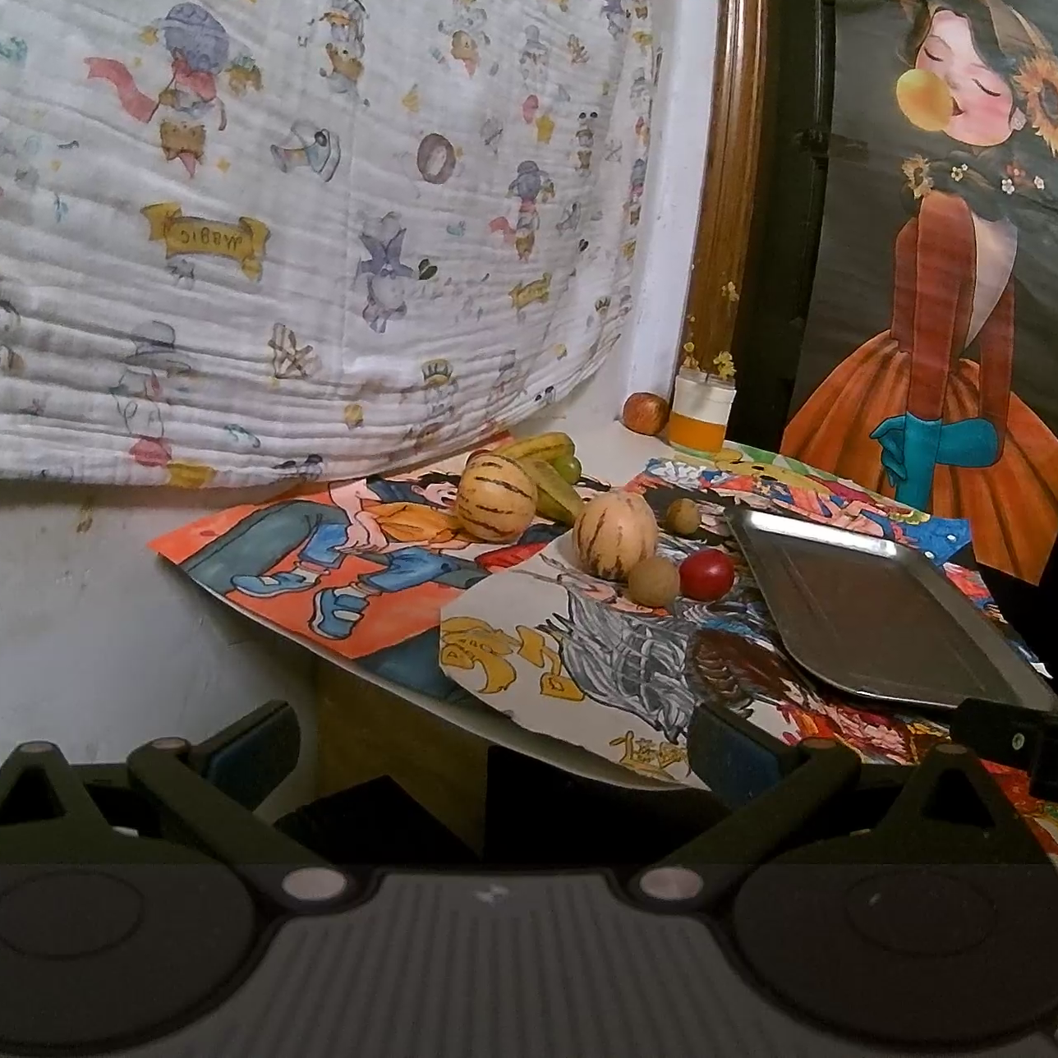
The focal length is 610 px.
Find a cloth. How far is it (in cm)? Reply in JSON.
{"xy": [133, 236], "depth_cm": 20.2}
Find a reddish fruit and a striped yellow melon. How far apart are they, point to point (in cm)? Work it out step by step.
Reddish fruit: at (708, 570), depth ≈ 33.0 cm
Striped yellow melon: at (498, 496), depth ≈ 35.0 cm
Offset across the image ≈ 12.6 cm
Depth offset = 35.0 - 33.0 = 2.0 cm
Straight-line distance = √(offset across the image² + depth offset²) = √(12.6² + 2.0²) = 12.8 cm
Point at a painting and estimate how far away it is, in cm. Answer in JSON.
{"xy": [959, 299], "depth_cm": 74.9}
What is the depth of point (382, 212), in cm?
31.5
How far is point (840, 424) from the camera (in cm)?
93.3
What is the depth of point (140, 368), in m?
0.24
